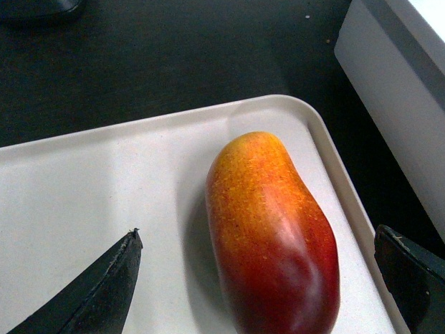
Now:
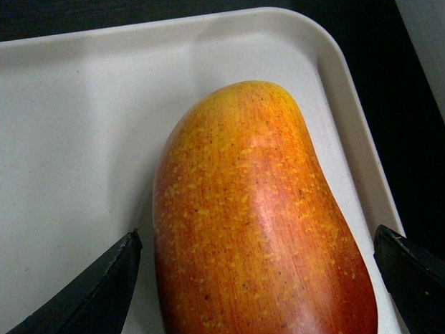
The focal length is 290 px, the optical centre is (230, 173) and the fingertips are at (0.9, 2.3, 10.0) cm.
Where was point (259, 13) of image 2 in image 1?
[267, 98]
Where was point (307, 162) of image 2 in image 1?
[285, 165]
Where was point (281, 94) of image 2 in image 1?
[270, 136]
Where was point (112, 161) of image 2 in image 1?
[179, 185]
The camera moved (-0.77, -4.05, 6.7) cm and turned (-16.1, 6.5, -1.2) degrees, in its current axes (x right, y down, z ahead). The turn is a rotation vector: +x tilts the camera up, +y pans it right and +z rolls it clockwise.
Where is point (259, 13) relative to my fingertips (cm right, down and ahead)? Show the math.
Same point in image 1: (267, 98)
Lens distortion: small
With the camera's turn undone = (267, 98) rotated by (16.1, -6.5, 1.2) degrees = (239, 3)
Shift in x = 239 - 259 = -20 px
Pixels from centre = 239 - 230 = 9 px
Depth = (focal length * move right - pixels from centre * move ahead) / shift = (290 * (-0.77) - 9 * 6.7) / (-20) = (-223.3 - 60.3) / (-20) = -283.6 / (-20) = 14.2 cm
Right of the camera = (x - centre x) * depth / focal length = (259 - 230) * 14.2 / 290 = 1.4 cm
Down from the camera = (y - centre y) * depth / focal length = (13 - 173) * 14.2 / 290 = -7.8 cm
Offset = (right, down, depth) - fingertips = (1.4, -7.8, 14.2) - (0.9, 2.3, 10.0) = (0.5, -10.1, 4.2) cm
Would closing now pinch that exact spot? no
